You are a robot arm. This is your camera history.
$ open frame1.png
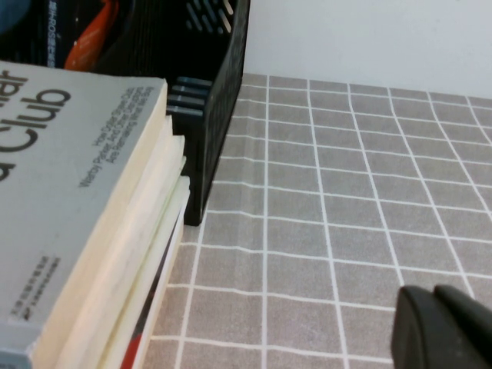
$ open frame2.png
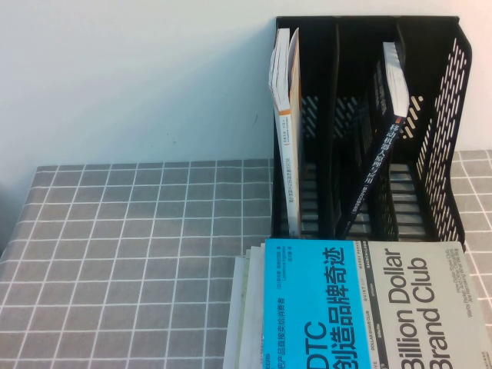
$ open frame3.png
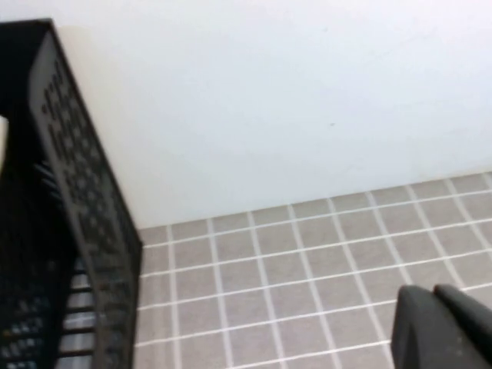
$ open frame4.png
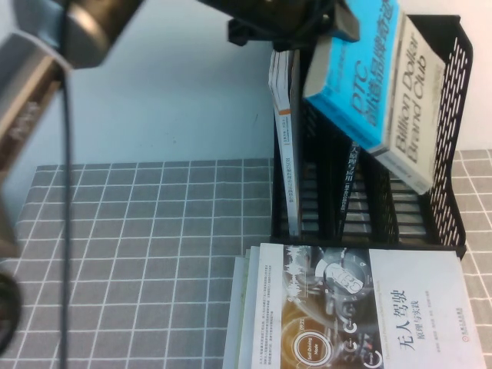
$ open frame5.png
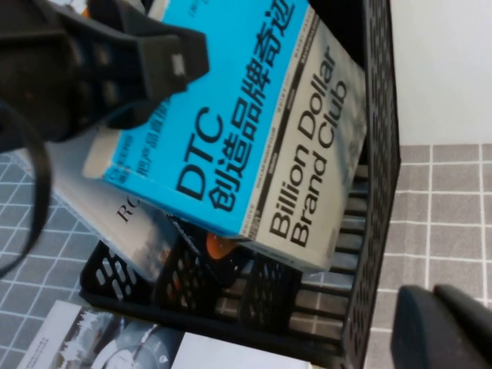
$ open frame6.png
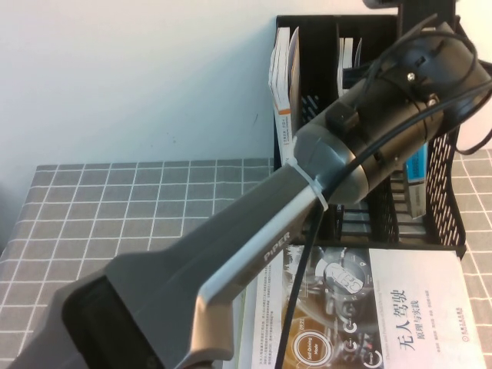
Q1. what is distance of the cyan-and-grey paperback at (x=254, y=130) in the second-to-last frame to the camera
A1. Roughly 30.9 centimetres

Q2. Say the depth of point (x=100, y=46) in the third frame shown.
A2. Roughly 37.9 centimetres

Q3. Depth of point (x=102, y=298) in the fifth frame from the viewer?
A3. Roughly 41.6 centimetres

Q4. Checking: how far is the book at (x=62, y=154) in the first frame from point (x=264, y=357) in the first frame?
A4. Roughly 16.2 centimetres

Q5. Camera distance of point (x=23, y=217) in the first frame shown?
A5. Roughly 17.6 centimetres

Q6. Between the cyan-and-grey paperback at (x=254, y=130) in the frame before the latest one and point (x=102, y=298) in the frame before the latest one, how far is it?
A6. Roughly 21.7 centimetres

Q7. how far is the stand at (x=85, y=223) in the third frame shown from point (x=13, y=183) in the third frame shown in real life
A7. Roughly 9.9 centimetres

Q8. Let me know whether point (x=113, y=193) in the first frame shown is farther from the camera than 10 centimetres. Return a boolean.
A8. True

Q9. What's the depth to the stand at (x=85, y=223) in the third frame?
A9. Roughly 35.3 centimetres

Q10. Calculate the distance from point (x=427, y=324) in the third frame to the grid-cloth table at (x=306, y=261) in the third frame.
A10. Roughly 41.6 centimetres

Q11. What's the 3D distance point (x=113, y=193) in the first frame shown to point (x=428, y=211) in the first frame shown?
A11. Roughly 29.6 centimetres

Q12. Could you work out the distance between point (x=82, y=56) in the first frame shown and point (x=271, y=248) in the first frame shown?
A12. Roughly 21.4 centimetres

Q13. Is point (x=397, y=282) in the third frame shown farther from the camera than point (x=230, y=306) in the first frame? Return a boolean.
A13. True

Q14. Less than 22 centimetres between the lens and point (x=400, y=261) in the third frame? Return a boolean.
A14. False

